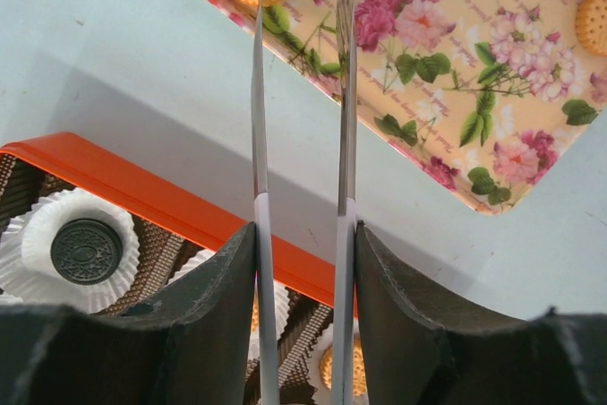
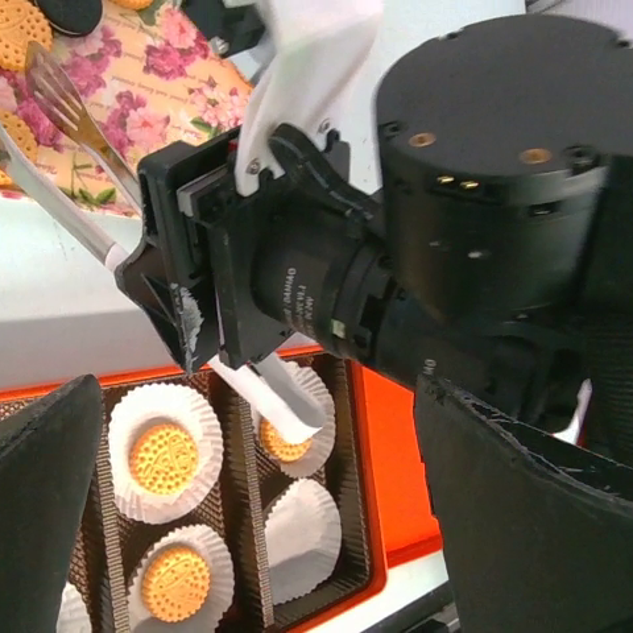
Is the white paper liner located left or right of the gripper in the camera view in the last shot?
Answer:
left
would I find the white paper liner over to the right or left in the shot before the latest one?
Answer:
left
